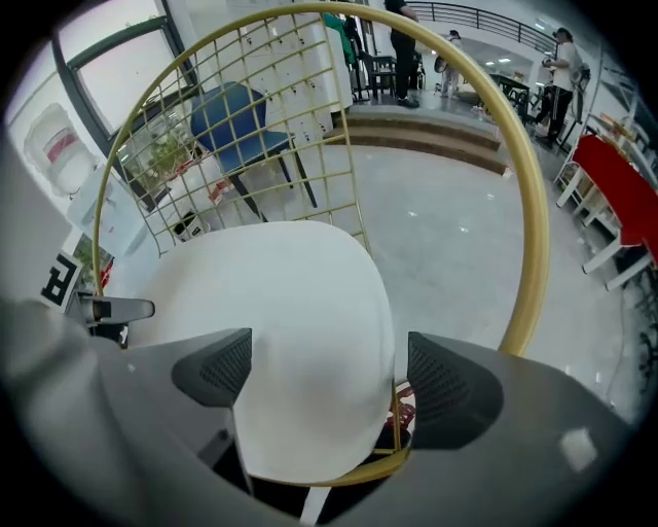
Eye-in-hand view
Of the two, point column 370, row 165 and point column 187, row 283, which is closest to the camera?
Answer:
Point column 187, row 283 is closer.
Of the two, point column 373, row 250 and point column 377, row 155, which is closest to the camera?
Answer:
Point column 373, row 250 is closer.
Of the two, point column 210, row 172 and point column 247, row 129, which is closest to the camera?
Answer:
Point column 247, row 129 is closer.
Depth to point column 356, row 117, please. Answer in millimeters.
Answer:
Roughly 1371 mm from the viewpoint.
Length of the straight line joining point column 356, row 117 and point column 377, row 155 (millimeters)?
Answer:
Close to 739 mm.
